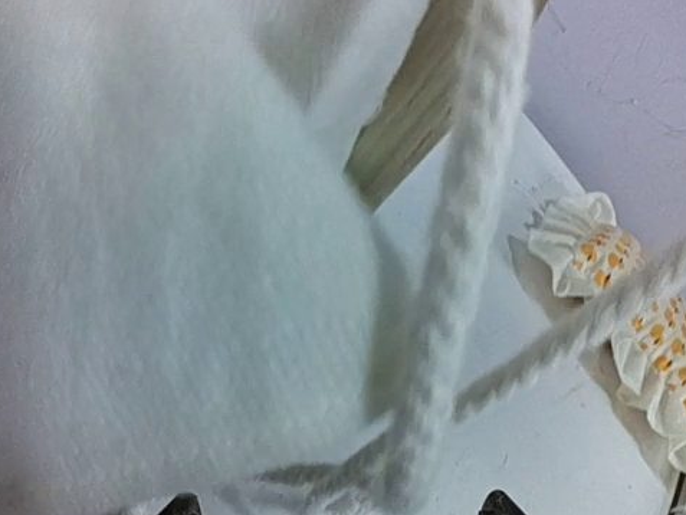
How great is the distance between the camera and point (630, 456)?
0.29 m

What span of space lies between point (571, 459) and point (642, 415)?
122 millimetres

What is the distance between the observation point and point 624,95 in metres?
0.49

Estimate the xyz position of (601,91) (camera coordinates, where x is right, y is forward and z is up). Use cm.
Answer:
(30.5, 50.4, 19.8)

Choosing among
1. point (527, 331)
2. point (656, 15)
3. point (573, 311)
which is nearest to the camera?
point (527, 331)

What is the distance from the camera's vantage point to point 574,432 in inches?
10.71

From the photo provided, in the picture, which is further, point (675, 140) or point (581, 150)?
point (581, 150)

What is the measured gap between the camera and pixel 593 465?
0.27 meters

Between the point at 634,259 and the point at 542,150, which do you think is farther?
the point at 542,150

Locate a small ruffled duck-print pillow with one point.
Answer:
[636, 321]

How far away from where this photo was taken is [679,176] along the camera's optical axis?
46.6 cm

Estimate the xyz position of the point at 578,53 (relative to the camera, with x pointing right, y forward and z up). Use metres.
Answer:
(0.283, 0.511, 0.246)

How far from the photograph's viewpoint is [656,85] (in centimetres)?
45.9

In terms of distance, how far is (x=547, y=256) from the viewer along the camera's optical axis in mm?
323

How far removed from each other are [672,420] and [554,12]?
0.48 meters

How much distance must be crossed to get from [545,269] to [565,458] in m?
0.15

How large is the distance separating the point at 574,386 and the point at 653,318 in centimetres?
9.2

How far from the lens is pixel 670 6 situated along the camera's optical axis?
0.42 meters
